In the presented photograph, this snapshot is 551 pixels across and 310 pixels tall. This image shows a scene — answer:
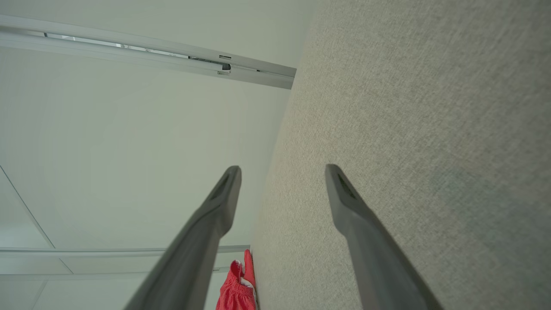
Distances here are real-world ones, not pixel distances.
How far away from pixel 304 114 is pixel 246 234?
1077mm

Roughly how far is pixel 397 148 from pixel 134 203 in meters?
1.096

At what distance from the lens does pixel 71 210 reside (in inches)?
35.98

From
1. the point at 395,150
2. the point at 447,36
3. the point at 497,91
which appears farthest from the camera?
the point at 395,150

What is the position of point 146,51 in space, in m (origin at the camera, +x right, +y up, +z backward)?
(-0.378, 0.301, -0.610)

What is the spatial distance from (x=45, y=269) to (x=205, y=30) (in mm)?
1623

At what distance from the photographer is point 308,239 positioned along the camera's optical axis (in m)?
0.264

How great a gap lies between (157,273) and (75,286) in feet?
5.824

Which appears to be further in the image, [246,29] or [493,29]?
[246,29]

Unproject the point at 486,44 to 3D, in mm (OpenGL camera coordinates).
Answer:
(106, 56, -101)

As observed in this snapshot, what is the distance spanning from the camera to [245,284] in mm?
559

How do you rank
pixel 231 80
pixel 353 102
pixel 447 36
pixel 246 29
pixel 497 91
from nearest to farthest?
pixel 497 91
pixel 447 36
pixel 353 102
pixel 246 29
pixel 231 80

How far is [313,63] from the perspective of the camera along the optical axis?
29.8 cm

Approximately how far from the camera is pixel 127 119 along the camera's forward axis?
28.15 inches

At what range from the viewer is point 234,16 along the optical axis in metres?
0.590

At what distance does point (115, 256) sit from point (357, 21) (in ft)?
4.916

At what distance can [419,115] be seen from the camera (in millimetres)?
134

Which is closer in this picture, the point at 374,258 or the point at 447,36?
the point at 374,258

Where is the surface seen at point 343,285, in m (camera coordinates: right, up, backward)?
(0.063, -0.123, -0.198)

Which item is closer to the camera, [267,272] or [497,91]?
[497,91]

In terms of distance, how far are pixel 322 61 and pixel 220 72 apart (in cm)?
49.1

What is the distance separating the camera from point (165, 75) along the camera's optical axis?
0.651m

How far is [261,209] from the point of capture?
0.553 metres
